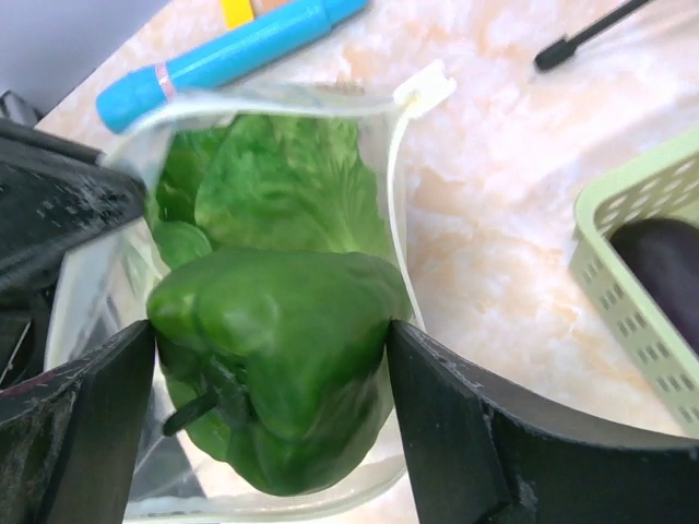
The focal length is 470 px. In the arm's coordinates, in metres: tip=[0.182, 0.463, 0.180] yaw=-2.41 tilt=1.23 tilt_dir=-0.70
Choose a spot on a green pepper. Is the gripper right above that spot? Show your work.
Green pepper: at (280, 340)
Spot straight below the gripper: (271, 330)
Error right in the image ≈ 0.013 m
Error up in the image ≈ -0.009 m
Image right, in the arm's axes = (cos(yaw), sin(yaw)) = (cos(-2.41), sin(-2.41)) = (-0.744, -0.668)
Image up, in the arm's axes = (-sin(yaw), cos(yaw)) = (0.668, -0.744)
Move = error right × image right + error up × image up = 0.013 × (-0.744, -0.668) + (-0.009) × (0.668, -0.744) = (-0.016, -0.002) m
Goal = tip + move = (0.182, 0.463) + (-0.016, -0.002) = (0.166, 0.461) m
Distance to move = √((-0.016)² + (-0.002)²) = 0.016 m
Lined up (within 0.02 m)? 0.016 < 0.02, so yes
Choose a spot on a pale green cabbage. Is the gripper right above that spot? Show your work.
Pale green cabbage: at (280, 186)
Spot straight below the gripper: (271, 330)
Error right in the image ≈ -0.007 m
Error up in the image ≈ 0.065 m
Image right, in the arm's axes = (cos(yaw), sin(yaw)) = (cos(-2.41), sin(-2.41)) = (-0.744, -0.668)
Image up, in the arm's axes = (-sin(yaw), cos(yaw)) = (0.668, -0.744)
Move = error right × image right + error up × image up = -0.007 × (-0.744, -0.668) + 0.065 × (0.668, -0.744) = (0.049, -0.044) m
Goal = tip + move = (0.182, 0.463) + (0.049, -0.044) = (0.231, 0.419) m
Distance to move = √(0.049² + (-0.044)²) = 0.066 m
Lined up (within 0.02 m)? 0.066 ≥ 0.02, so no
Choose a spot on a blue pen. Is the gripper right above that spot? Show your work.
Blue pen: at (225, 54)
Spot straight below the gripper: (271, 330)
Error right in the image ≈ -0.089 m
Error up in the image ≈ 0.247 m
Image right, in the arm's axes = (cos(yaw), sin(yaw)) = (cos(-2.41), sin(-2.41)) = (-0.744, -0.668)
Image up, in the arm's axes = (-sin(yaw), cos(yaw)) = (0.668, -0.744)
Move = error right × image right + error up × image up = -0.089 × (-0.744, -0.668) + 0.247 × (0.668, -0.744) = (0.231, -0.124) m
Goal = tip + move = (0.182, 0.463) + (0.231, -0.124) = (0.413, 0.339) m
Distance to move = √(0.231² + (-0.124)²) = 0.262 m
Lined up (within 0.02 m)? 0.262 ≥ 0.02, so no
